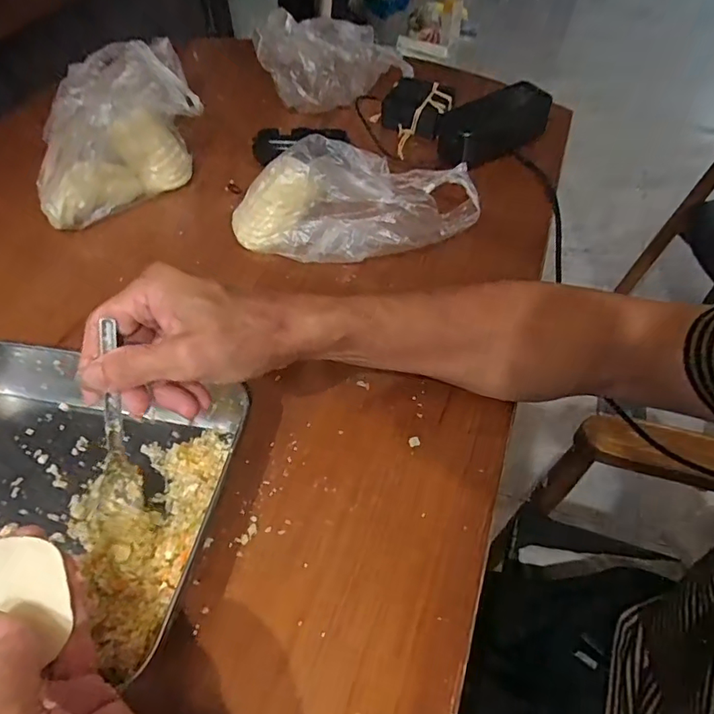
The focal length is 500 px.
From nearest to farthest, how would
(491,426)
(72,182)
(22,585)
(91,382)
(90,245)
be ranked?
1. (22,585)
2. (91,382)
3. (491,426)
4. (72,182)
5. (90,245)

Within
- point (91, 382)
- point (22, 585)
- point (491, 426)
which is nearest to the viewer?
point (22, 585)

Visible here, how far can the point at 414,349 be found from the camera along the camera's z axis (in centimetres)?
33.0

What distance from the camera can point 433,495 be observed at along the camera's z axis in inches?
13.65

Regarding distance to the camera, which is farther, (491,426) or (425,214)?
(425,214)

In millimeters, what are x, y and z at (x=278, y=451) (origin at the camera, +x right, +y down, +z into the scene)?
(-59, 70, 369)

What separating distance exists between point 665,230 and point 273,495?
1.349 m

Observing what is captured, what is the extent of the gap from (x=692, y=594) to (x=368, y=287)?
0.379 m

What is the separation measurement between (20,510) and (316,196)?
1.184 feet

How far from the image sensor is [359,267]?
0.486 metres

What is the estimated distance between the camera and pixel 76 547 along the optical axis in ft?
1.075

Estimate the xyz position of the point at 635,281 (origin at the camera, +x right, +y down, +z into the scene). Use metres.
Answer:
(0.771, -0.210, 1.377)

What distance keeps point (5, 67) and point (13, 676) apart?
93.4 centimetres

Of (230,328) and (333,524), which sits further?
(333,524)

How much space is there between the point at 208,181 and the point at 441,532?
47.5 cm

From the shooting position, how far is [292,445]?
371 mm

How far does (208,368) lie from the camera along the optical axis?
0.270 meters

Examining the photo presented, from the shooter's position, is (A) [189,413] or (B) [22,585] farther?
(A) [189,413]

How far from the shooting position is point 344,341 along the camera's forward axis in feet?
1.010

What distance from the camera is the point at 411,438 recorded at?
1.221 feet

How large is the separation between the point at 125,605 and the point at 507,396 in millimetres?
286

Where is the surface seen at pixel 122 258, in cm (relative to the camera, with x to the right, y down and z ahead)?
(-27.2, -11.4, 57.3)

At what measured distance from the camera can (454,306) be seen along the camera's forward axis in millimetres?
336
